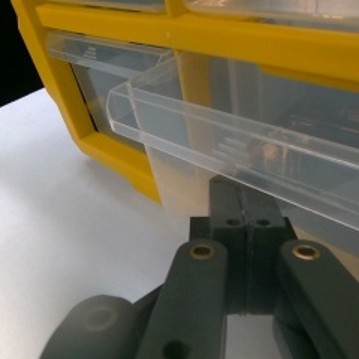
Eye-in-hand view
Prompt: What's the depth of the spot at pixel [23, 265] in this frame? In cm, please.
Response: It's roughly 20.5 centimetres from the lens.

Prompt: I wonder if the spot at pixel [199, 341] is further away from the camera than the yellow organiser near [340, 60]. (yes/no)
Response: No.

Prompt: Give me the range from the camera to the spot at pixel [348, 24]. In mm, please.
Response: I'd estimate 92 millimetres.

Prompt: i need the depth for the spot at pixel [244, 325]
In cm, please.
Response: 15.1 centimetres or so.

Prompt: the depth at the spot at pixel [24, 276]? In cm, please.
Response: 19.9 centimetres.

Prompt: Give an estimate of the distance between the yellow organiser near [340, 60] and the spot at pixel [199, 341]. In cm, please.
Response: approx 8.6 centimetres

